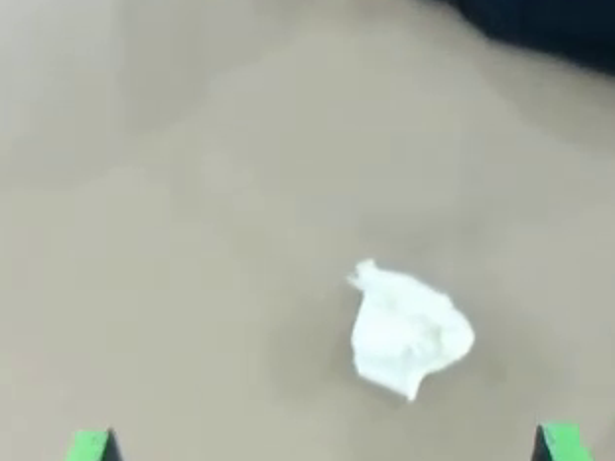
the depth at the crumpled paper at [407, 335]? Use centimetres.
46.9 cm

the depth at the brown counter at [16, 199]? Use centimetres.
53.6 cm

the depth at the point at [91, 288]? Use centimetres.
51.8 cm

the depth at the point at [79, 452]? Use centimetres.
12.3 cm

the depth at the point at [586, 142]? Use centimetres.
47.7 cm

